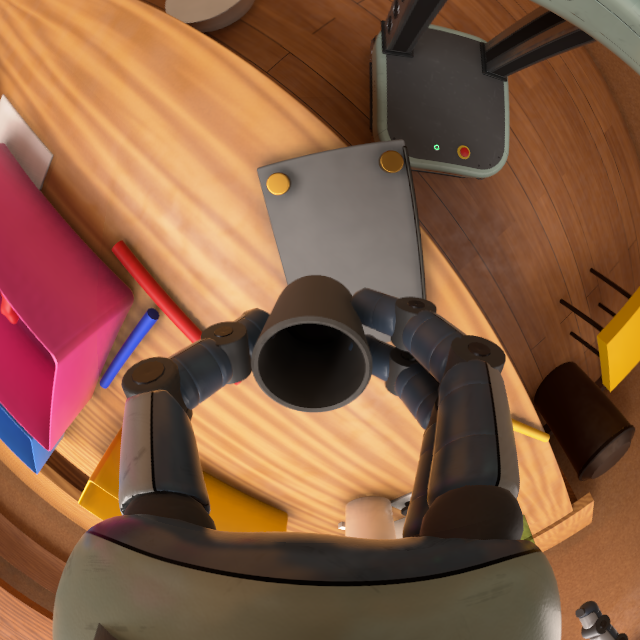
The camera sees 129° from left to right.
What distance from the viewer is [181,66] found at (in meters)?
0.162

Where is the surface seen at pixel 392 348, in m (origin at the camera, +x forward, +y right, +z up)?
(0.119, 0.031, -0.012)

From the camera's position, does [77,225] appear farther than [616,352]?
No

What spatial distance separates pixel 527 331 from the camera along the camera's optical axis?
131.4 centimetres

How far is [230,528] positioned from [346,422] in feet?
0.935

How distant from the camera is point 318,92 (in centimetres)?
86.3

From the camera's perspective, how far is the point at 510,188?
3.231ft

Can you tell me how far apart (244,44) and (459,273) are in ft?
4.578

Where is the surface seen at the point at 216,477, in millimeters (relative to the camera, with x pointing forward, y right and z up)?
(427, -183, -279)

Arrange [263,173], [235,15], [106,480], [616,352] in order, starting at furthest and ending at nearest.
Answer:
1. [616,352]
2. [235,15]
3. [106,480]
4. [263,173]

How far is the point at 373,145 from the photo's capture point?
0.619 feet

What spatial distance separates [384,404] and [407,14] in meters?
0.834

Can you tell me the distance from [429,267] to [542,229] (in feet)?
4.397

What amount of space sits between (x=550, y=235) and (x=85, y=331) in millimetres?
1679

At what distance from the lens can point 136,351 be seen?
305 millimetres

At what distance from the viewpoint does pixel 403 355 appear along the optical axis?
0.368 feet

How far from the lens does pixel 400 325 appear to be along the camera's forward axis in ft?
0.332

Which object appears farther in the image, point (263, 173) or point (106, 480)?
point (106, 480)

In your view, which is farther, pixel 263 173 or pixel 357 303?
pixel 263 173

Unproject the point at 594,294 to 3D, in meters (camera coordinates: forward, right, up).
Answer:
(1.178, 1.708, 0.159)

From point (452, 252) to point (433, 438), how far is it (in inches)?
49.26

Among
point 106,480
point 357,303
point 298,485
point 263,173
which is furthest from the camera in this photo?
point 298,485

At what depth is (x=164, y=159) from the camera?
20.5cm
